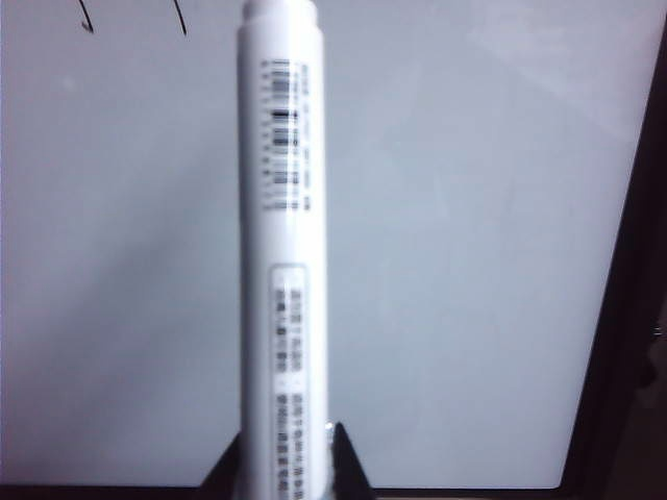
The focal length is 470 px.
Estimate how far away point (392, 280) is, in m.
0.378
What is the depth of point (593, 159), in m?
0.313
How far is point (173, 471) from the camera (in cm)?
53.7
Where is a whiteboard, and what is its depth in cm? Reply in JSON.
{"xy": [485, 117], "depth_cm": 30.1}
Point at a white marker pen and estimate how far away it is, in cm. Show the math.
Pixel: (281, 99)
Edge pixels: (242, 250), (325, 249)
Apparent span = sqrt((325 - 242)**2 + (250 - 249)**2) = 83 px
True span ~ 1.3 cm
Depth = focal length * true span / apparent span = 470 * 1.3 / 83 = 7.4 cm
